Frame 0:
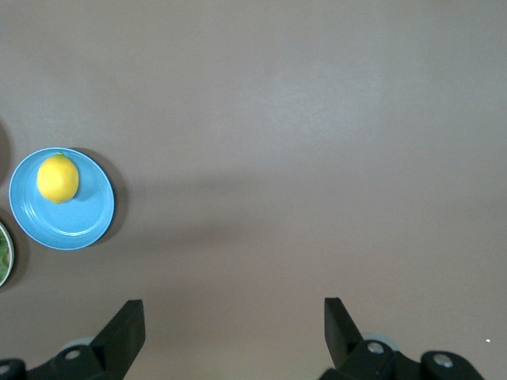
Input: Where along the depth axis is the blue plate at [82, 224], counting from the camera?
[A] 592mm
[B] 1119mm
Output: [A]
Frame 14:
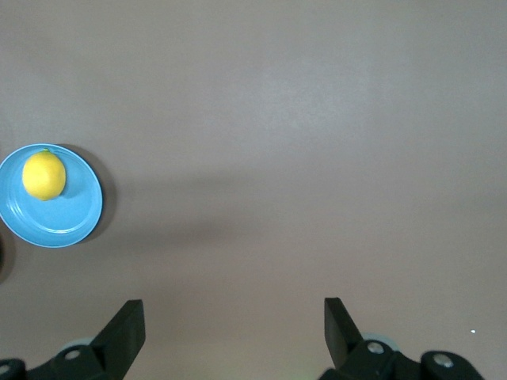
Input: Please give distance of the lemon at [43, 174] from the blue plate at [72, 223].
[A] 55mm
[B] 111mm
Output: [B]
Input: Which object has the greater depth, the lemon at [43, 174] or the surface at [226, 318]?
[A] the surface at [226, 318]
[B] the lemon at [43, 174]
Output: [A]
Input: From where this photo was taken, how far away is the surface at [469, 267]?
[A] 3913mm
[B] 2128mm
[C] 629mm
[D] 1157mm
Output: [C]
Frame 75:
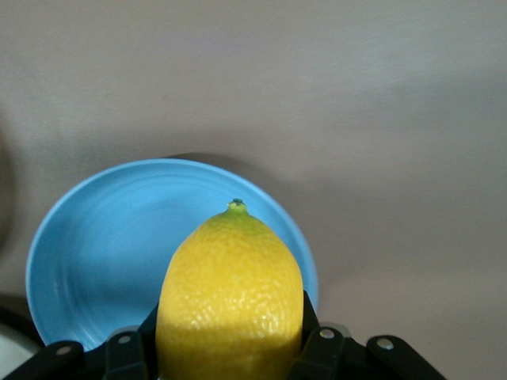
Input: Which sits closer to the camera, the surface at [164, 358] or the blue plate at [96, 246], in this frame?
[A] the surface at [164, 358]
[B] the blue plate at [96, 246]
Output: [A]
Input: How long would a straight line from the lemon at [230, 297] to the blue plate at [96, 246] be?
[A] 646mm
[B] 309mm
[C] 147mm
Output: [C]
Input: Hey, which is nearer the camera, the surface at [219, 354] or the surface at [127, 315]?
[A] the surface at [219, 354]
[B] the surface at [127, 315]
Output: [A]
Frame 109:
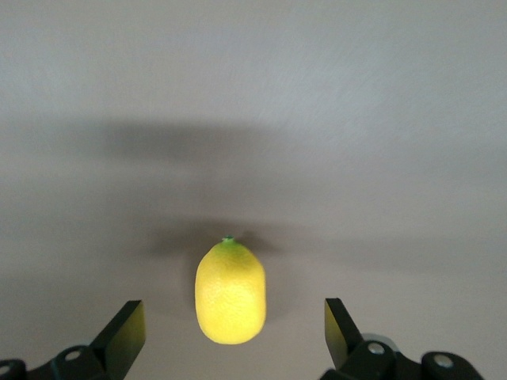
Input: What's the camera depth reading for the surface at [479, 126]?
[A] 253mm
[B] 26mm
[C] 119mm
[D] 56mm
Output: [A]
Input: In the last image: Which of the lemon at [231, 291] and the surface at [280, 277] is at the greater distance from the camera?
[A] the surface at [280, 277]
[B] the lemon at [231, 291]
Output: [A]
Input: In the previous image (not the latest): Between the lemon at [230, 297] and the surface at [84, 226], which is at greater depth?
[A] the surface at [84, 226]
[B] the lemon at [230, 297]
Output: [A]
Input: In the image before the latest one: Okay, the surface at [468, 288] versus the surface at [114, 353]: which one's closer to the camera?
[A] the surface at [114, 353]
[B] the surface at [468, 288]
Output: [A]
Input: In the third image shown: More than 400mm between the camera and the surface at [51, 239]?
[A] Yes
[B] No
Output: [B]
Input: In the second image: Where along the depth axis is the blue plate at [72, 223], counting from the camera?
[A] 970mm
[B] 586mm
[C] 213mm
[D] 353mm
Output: [B]
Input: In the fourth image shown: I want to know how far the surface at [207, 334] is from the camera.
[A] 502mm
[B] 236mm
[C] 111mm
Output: [B]
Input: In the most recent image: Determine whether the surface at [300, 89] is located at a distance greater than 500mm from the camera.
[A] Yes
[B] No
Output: [B]
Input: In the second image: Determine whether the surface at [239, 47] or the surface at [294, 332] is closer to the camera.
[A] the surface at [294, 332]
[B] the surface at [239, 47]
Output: [B]
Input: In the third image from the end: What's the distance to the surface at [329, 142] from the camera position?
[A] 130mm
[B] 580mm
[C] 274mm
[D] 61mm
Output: [B]
